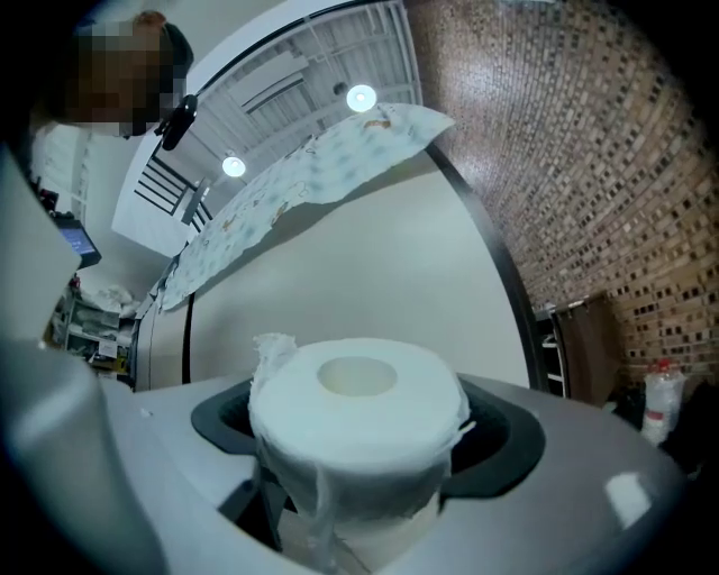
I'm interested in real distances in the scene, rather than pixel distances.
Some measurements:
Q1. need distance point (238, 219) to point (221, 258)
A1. 149 millimetres

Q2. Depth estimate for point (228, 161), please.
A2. 2619 millimetres

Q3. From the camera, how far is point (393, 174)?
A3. 269 millimetres

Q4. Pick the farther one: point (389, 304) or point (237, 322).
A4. point (237, 322)

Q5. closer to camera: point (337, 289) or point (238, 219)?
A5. point (337, 289)

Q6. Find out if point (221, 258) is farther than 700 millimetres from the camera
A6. no

